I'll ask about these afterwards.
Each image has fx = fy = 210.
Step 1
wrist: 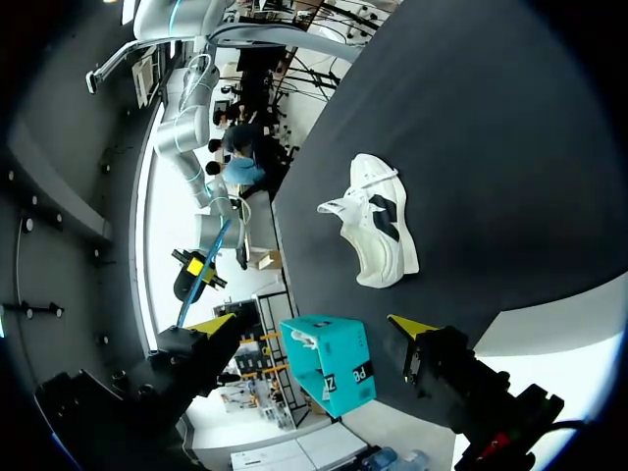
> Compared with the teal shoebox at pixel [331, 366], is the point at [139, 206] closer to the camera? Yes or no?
No.
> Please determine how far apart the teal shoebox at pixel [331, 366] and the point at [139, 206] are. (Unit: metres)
Straight line: 3.53 m.
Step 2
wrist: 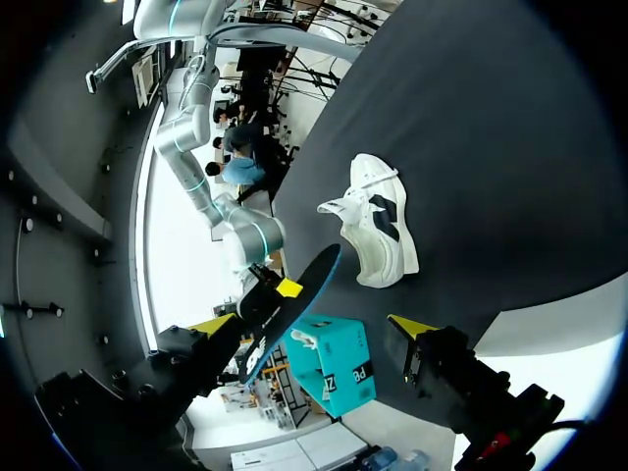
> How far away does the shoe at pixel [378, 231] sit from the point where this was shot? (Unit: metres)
0.36 m or so.
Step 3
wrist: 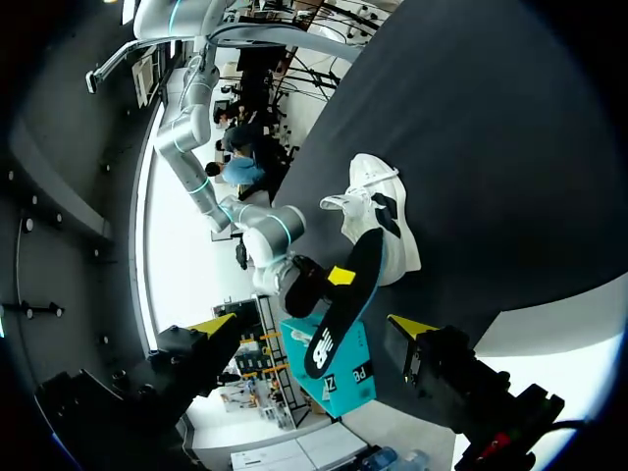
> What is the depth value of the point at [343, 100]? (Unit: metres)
Approximately 0.50 m.
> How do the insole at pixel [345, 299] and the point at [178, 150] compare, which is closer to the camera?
The insole at pixel [345, 299], I think.
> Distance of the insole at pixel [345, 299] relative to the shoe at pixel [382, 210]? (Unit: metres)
It comes to 0.18 m.
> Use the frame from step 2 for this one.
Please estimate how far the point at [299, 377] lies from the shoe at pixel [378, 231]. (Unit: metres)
My estimate is 0.78 m.
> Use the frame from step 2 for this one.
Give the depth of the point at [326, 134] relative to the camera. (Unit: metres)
Looks like 0.62 m.
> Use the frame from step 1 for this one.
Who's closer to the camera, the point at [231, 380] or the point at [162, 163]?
The point at [231, 380] is closest.
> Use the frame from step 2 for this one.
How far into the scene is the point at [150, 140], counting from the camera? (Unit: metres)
It's about 2.66 m away.
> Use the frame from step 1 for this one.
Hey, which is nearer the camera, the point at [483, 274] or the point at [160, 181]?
Pretty sure it's the point at [483, 274].
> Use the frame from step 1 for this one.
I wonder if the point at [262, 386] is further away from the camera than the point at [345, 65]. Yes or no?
Yes.
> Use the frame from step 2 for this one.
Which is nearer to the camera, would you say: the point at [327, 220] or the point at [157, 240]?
It's the point at [327, 220].
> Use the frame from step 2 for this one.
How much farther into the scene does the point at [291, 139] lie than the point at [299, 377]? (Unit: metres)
Depth difference is 2.02 m.
